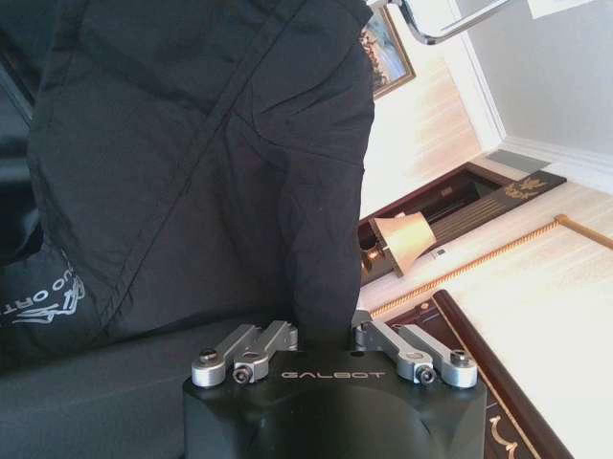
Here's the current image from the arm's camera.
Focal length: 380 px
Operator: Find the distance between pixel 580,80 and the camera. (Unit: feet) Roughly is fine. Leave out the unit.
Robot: 7
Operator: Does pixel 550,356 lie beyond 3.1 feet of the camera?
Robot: yes
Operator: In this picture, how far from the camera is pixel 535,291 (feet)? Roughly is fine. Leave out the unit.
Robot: 6
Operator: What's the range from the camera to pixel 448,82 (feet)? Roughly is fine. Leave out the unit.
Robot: 11
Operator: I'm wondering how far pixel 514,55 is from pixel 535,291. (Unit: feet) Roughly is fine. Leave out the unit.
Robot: 6
